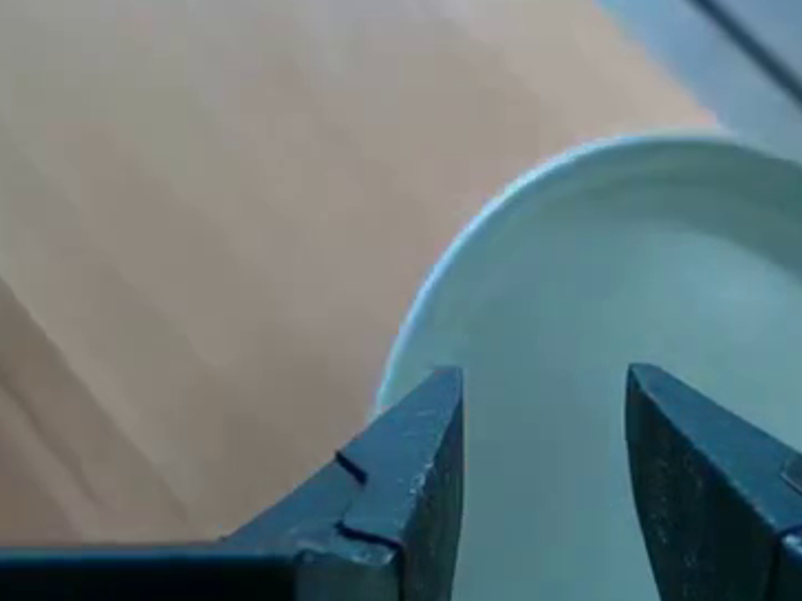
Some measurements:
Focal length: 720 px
Is the gripper going to be short of the pale green plate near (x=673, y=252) even after moving 9 inches in the direction it points? (yes/no)
no

is the pale green plate left of the jaws
(yes/no)
no

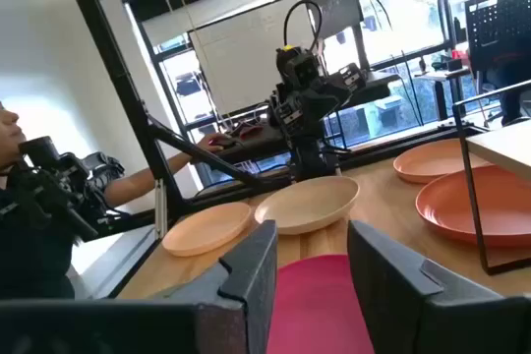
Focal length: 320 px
Is the gripper going to be short of the orange-red plate near (x=529, y=217) even after moving 5.2 inches in the direction it points? (yes/no)
yes

is the orange-red plate near (x=529, y=217) left of the jaws
(yes/no)
no

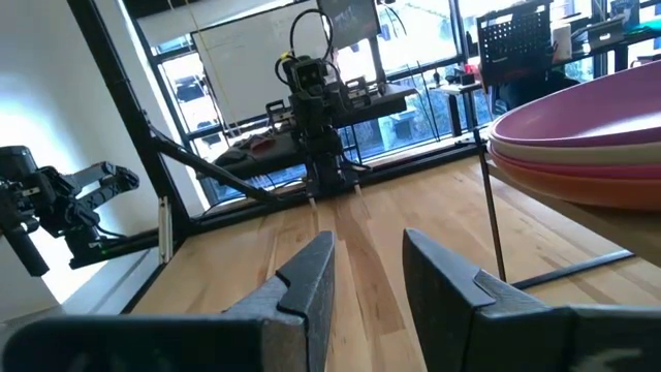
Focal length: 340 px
Is the gripper going to be short of the purple plate near (x=602, y=113) even after moving 11 inches in the direction it points? (yes/no)
no

is the purple plate near (x=602, y=113) left of the jaws
(yes/no)
no

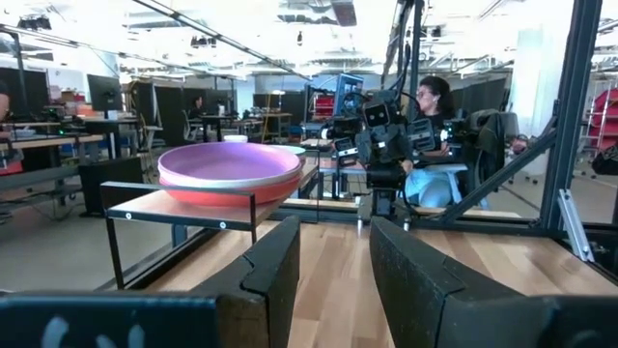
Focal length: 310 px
Is the gripper going to be short of the purple plate near (x=209, y=164) even after moving 9 inches in the direction it points? (yes/no)
yes

is the purple plate near (x=209, y=164) left of the jaws
(yes/no)
yes

